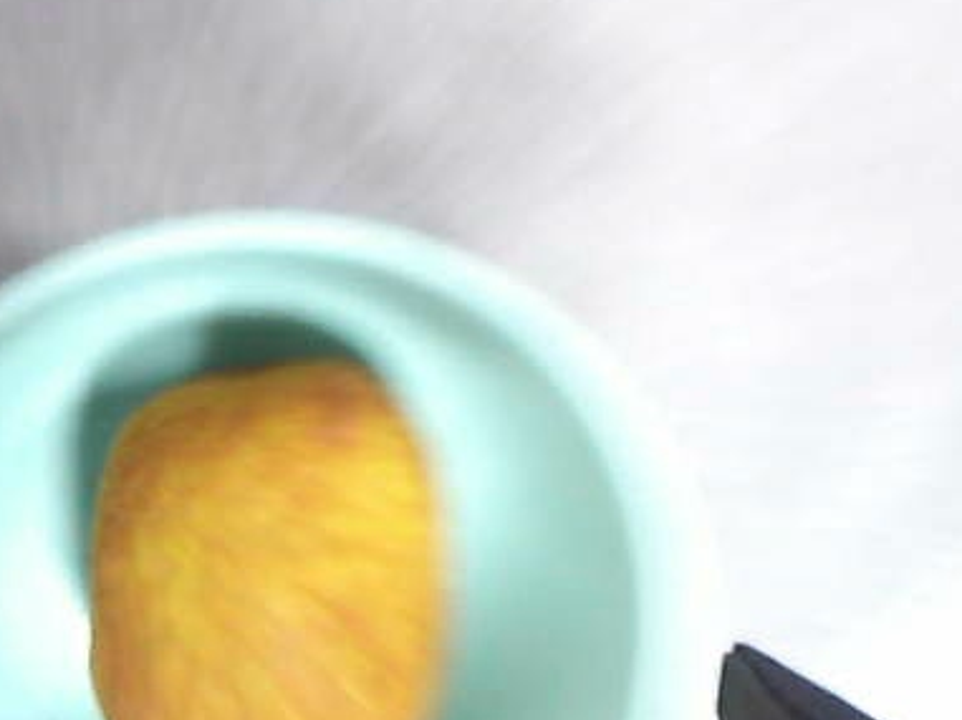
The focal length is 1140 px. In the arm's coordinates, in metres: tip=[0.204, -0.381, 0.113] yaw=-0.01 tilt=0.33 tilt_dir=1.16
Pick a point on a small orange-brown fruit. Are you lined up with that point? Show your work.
Small orange-brown fruit: at (268, 564)
Spot straight below the gripper: (291, 591)
Gap right in the picture: about -0.003 m
Gap up in the picture: about 0.004 m
Picture right, in the arm's axes = (cos(yaw), sin(yaw)) = (cos(-0.01), sin(-0.01)) = (1.000, -0.010)
Picture up, in the arm's axes = (-sin(yaw), cos(yaw)) = (0.010, 1.000)
Move = gap right * picture right + gap up * picture up = -0.003 * (1.000, -0.010) + 0.004 * (0.010, 1.000) = (-0.003, 0.004) m
Goal = tip + move = (0.204, -0.381) + (-0.003, 0.004) = (0.201, -0.377) m
Length of the move = sqrt((-0.003)^2 + 0.004^2) = 0.005 m
Lined up (within 0.02 m)? 0.005 < 0.02, so yes
